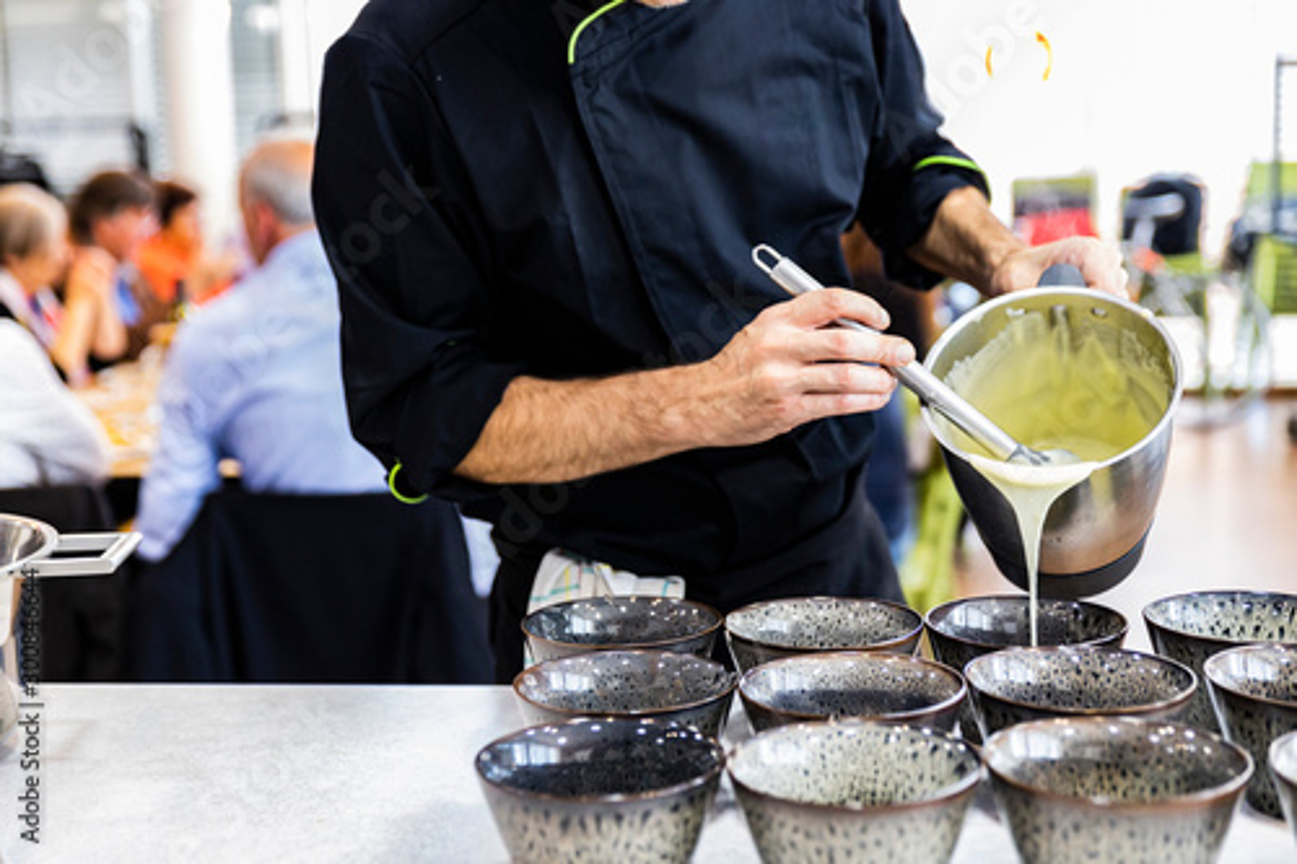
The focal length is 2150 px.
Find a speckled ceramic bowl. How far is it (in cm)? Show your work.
Pixel: (1075, 686)
Endpoints: (968, 686), (1197, 683)
Span in pixels = √((1197 - 968)² + (686 - 683)²) = 229 px
Real span ≈ 16.5 cm
Distance from the camera = focal length × real span / span in pixels = 2150 × 16.5 / 229 = 154.9 cm
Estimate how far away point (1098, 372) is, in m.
1.822
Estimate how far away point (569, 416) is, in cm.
187.9
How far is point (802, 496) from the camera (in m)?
2.048
